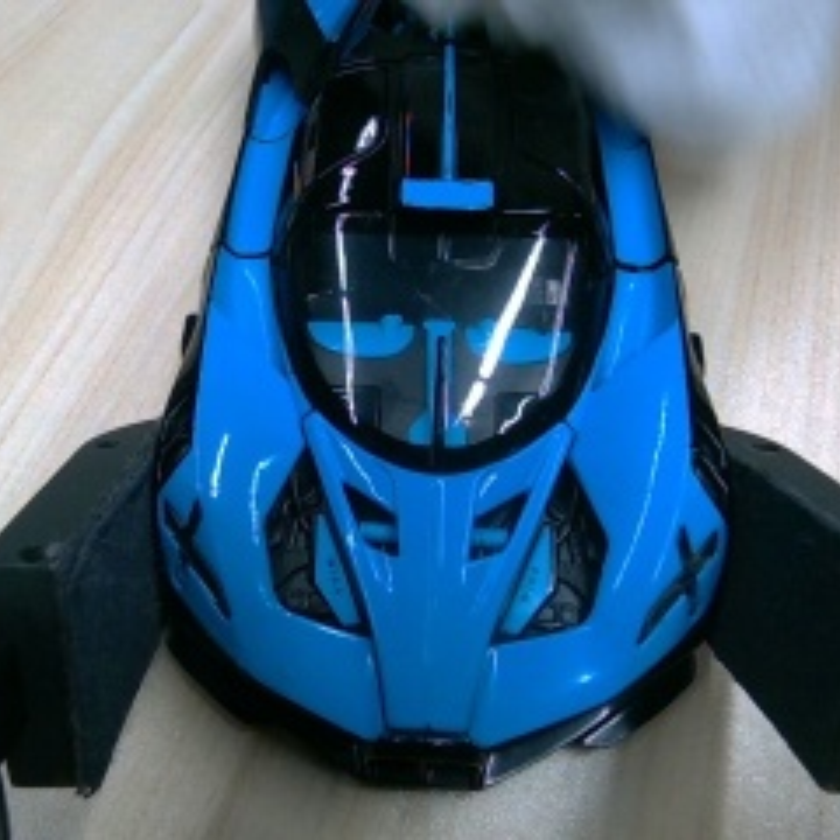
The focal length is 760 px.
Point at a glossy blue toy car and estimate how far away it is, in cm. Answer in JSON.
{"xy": [442, 474], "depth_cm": 7.8}
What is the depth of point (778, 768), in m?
0.09
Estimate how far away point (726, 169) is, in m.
0.14
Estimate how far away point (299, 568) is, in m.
0.08
